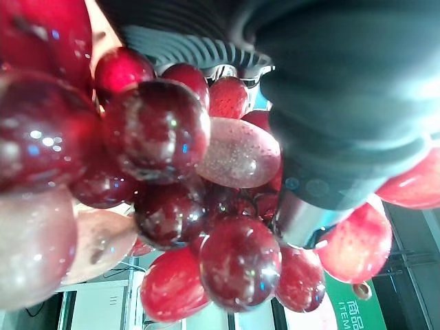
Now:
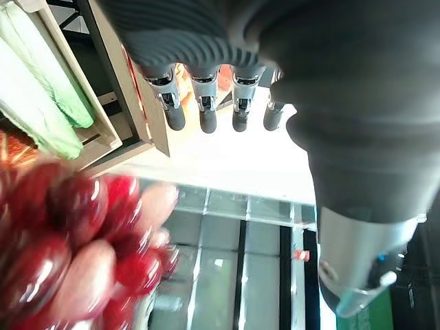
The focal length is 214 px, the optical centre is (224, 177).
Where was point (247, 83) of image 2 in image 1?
on the gripper
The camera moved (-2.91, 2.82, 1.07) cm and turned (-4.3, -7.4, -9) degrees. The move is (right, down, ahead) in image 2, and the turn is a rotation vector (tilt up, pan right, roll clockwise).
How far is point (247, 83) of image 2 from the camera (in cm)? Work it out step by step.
In image 1: it moves with the camera, so can't triangulate
Depth by eye ≈ 13.9 cm
